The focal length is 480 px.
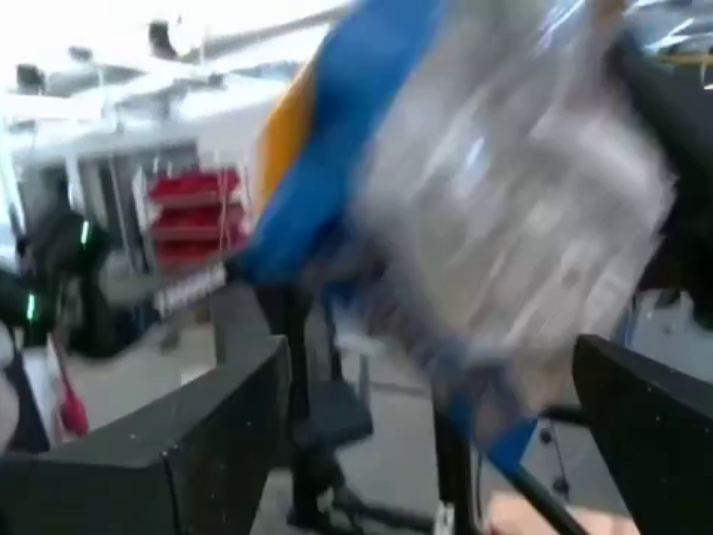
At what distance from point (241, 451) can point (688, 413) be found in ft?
0.232

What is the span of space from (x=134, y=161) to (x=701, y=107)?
14.596 ft

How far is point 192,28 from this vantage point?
4024mm

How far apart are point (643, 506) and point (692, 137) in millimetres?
96

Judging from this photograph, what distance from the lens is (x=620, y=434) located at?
0.085m

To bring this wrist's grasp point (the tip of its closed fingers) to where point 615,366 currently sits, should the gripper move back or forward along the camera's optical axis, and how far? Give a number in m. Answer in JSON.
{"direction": "back", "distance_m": 0.022}

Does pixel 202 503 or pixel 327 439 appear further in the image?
pixel 327 439

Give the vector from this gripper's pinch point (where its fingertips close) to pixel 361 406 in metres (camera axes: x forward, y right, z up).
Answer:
(0.626, -0.009, -0.193)

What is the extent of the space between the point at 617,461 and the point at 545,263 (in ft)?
0.164

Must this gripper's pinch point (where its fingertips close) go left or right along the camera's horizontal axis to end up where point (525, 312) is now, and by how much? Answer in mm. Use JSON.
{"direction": "right", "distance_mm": 25}

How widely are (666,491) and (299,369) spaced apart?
65.8 centimetres

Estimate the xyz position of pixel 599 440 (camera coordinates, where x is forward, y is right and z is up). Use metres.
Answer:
(0.092, 0.049, -0.035)

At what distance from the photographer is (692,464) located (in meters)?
0.067

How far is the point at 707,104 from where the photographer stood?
0.122 meters

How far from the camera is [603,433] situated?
3.56 inches

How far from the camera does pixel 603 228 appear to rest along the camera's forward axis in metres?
0.120

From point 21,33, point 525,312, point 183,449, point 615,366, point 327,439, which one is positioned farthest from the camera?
point 21,33

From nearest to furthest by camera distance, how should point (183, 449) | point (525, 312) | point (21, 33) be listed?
point (183, 449) → point (525, 312) → point (21, 33)

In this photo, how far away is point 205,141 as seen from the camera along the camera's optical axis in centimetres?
408.5

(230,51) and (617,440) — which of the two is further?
(230,51)

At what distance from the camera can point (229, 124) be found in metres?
4.090

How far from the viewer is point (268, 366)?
0.091 m

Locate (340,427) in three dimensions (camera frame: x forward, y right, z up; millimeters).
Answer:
(683, -21, -227)

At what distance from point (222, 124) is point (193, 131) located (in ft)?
0.786

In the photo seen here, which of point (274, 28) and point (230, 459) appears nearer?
point (230, 459)

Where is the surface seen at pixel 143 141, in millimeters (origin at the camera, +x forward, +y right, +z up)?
(4075, -1743, 1033)

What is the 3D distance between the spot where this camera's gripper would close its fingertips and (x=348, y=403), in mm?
656
